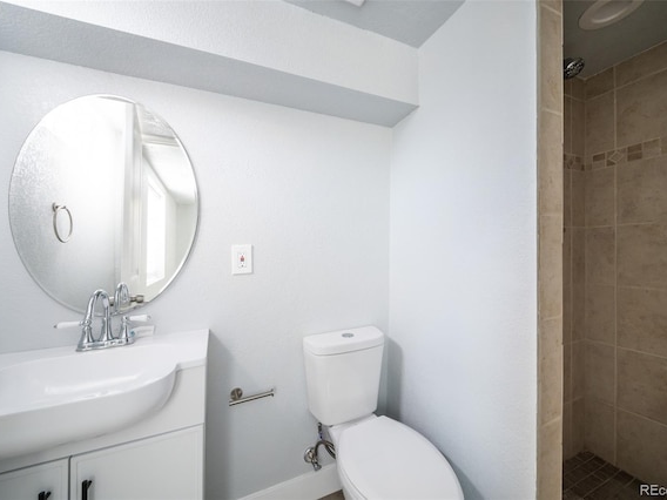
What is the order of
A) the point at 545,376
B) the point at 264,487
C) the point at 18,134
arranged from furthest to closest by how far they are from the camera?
the point at 264,487, the point at 18,134, the point at 545,376

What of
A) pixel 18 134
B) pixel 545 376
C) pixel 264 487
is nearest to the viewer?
pixel 545 376

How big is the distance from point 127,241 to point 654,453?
2.76m

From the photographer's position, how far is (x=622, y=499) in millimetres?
1322

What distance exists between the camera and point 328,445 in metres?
1.40

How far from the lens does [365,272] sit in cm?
155

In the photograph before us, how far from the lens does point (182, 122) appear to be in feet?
3.90

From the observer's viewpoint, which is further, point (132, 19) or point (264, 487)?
point (264, 487)

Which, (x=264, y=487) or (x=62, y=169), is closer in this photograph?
(x=62, y=169)

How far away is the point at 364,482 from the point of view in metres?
0.90

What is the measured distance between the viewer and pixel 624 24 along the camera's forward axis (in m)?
1.20

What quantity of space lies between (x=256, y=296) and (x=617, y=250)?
203cm

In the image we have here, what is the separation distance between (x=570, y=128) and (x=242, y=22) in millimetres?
1922

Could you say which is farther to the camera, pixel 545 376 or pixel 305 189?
pixel 305 189

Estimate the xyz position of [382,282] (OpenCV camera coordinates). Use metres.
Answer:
(0.30, 0.19, 1.59)

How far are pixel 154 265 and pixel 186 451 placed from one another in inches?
27.9

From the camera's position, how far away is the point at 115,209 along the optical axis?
1113mm

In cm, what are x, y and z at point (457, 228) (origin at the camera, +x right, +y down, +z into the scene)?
(53, -9, 113)

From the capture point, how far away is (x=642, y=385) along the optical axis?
1386 millimetres

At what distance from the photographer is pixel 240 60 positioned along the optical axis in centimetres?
103

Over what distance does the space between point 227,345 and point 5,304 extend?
774 millimetres

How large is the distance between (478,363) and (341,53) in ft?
4.69

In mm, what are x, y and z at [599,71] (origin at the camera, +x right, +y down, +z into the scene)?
(1599, -1075, 1554)
